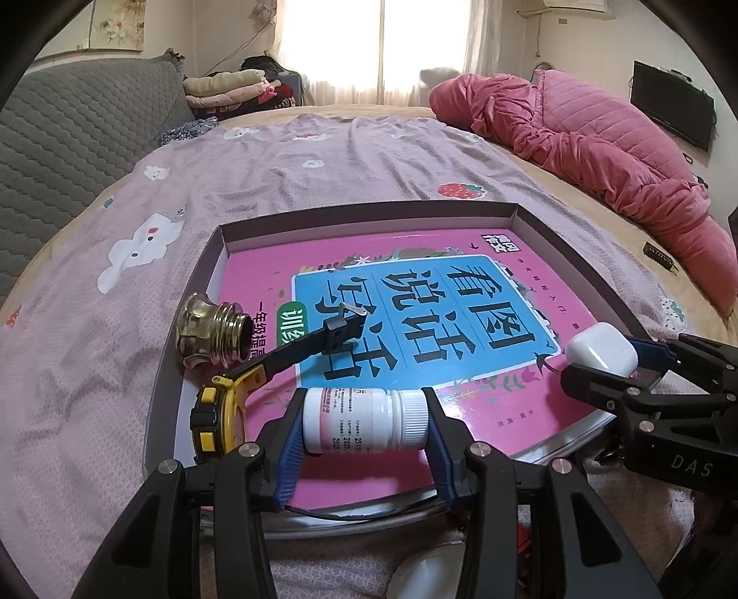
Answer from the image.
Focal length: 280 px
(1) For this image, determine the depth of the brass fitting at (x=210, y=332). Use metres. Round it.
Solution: From the viewpoint of this photo, the brass fitting at (x=210, y=332) is 0.12 m away.
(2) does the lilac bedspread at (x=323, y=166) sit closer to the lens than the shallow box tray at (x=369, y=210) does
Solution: Nope
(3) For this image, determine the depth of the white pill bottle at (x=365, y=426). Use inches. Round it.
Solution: The white pill bottle at (x=365, y=426) is at a depth of 4 in.
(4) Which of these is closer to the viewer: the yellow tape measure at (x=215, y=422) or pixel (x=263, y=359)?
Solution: The yellow tape measure at (x=215, y=422) and pixel (x=263, y=359) differ in depth, and the closer of them is the yellow tape measure at (x=215, y=422).
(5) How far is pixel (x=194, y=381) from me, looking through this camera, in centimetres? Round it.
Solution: The z-distance from the camera to pixel (x=194, y=381) is 13 cm.
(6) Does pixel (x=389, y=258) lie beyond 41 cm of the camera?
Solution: Nope
